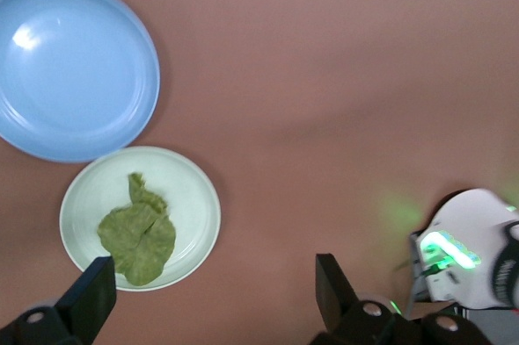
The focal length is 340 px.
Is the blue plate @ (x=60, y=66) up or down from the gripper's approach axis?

Up

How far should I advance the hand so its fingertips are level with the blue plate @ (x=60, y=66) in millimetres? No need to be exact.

224 mm

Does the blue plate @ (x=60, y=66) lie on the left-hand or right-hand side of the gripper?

Left

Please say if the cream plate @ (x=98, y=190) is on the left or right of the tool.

Left

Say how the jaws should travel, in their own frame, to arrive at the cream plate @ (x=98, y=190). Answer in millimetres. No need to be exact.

159 mm to the left / 36 mm down / 248 mm forward

